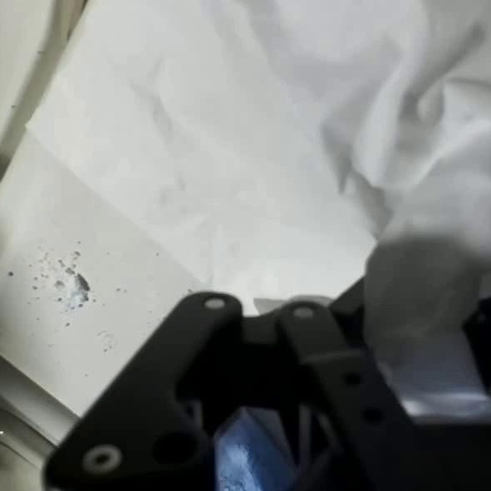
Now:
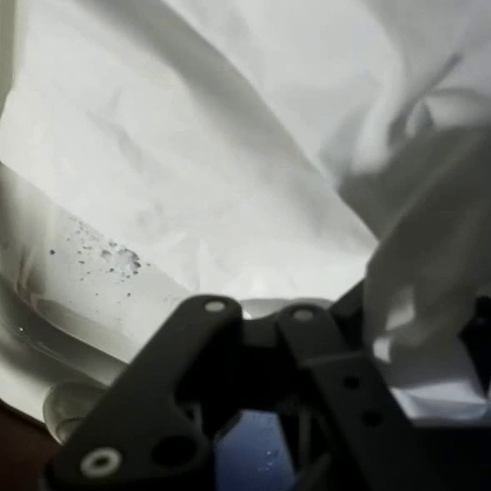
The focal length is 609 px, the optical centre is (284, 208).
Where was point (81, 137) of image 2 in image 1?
[73, 187]
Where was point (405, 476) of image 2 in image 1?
on the gripper
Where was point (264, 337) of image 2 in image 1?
on the gripper
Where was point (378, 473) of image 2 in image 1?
on the gripper
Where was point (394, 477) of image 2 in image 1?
on the gripper
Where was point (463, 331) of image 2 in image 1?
on the gripper
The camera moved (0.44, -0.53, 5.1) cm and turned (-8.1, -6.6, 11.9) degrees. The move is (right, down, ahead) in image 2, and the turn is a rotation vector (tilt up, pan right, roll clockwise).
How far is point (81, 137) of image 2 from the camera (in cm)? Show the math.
Same point in image 1: (73, 187)
Lens distortion: small
Without the rotation = (73, 187) rotated by (8.1, 6.6, -11.9) degrees = (138, 139)
Disparity in x = 138 − 81 = 57 px
Pixels from centre = 138 − 284 = -146 px
Depth = (focal length × move right − pixels from centre × move ahead) / disparity = (609 × 0.44 − (-146) × 5.1) / 57 = (267.96 − (-744.6)) / 57 = 1012.56 / 57 = 17.8 cm
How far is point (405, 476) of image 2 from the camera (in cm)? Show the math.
Same point in image 1: it moves with the camera, so can't triangulate
Estimated depth ≈ 7.3 cm
